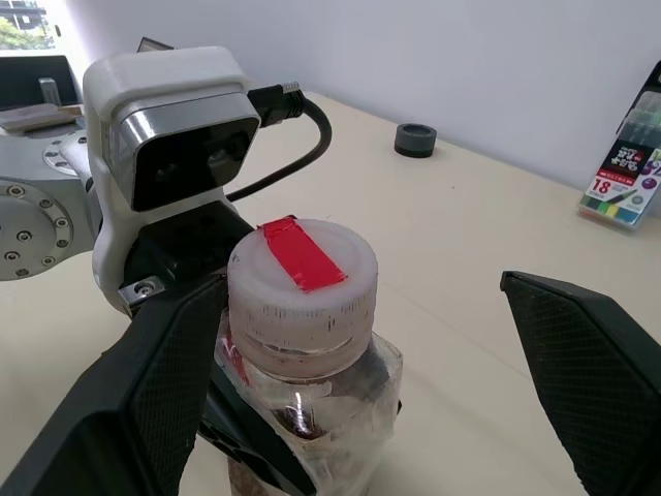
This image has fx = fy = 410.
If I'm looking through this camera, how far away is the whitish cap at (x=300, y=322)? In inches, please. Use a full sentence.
Measured from the camera, the whitish cap at (x=300, y=322) is 4 in away.

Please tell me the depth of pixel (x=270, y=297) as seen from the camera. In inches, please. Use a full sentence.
Pixel (x=270, y=297) has a depth from the camera of 4 in.

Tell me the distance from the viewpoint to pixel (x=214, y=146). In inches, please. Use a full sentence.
In this image, the depth of pixel (x=214, y=146) is roughly 5 in.

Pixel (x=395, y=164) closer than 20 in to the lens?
no

